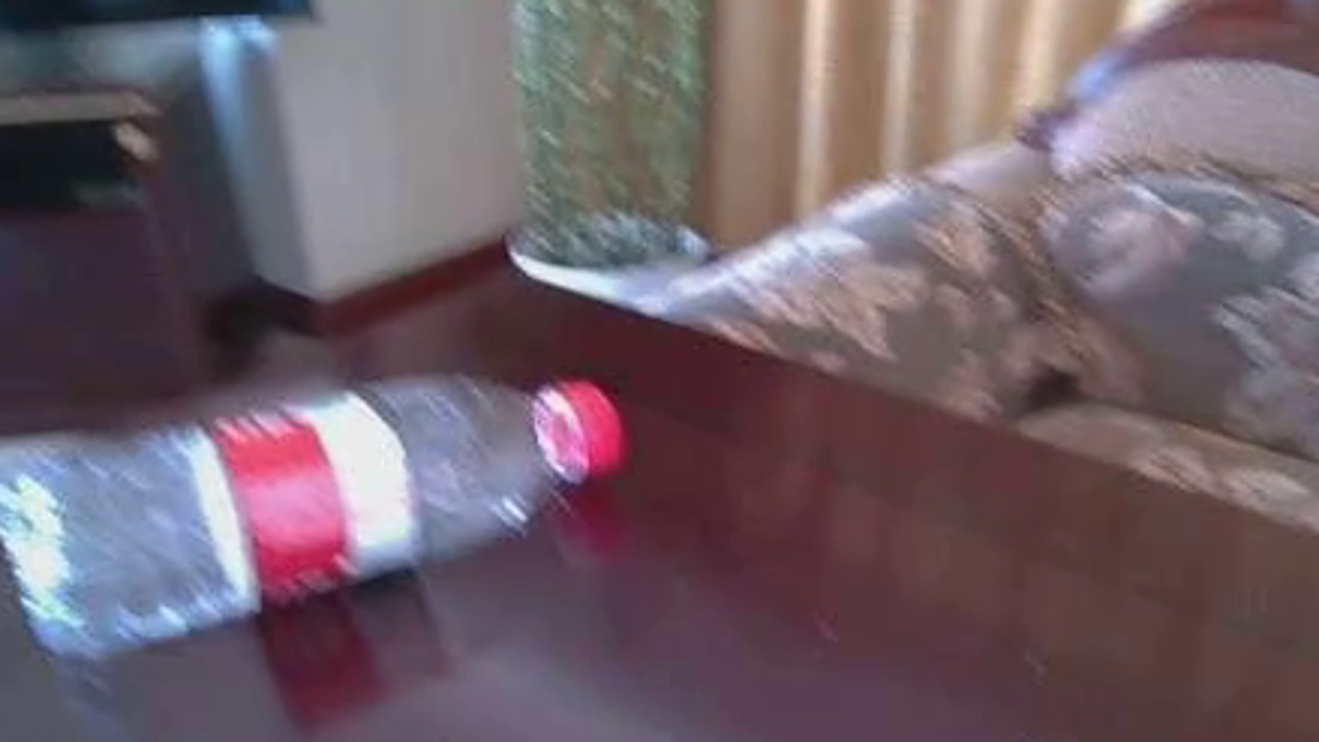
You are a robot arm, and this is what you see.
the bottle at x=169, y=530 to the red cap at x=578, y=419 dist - 14.9 centimeters
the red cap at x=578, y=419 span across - 3.3 centimeters
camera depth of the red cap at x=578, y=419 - 44.2 centimeters
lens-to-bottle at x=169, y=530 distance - 36.6 centimeters
